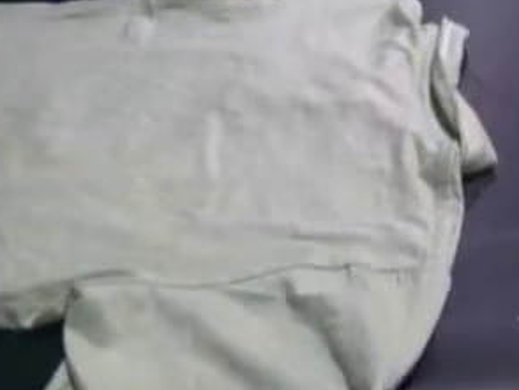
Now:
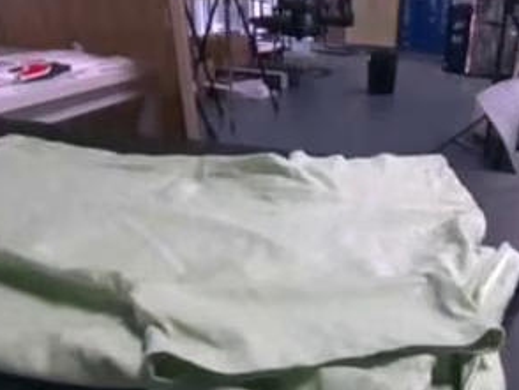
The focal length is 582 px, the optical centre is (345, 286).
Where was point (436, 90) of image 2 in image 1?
out of view
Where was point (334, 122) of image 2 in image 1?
out of view
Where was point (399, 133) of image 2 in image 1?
out of view
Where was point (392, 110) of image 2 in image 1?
out of view
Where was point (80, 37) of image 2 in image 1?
out of view
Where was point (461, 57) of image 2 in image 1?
out of view
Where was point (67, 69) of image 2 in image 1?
out of view
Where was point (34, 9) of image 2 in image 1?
out of view
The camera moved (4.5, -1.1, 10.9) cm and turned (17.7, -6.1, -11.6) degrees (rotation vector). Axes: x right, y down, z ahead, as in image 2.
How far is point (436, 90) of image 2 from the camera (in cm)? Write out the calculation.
Match in image 1: out of view, so can't triangulate
Estimated depth ≈ 546.5 cm
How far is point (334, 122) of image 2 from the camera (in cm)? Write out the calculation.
Match in image 1: out of view, so can't triangulate
Estimated depth ≈ 431.4 cm
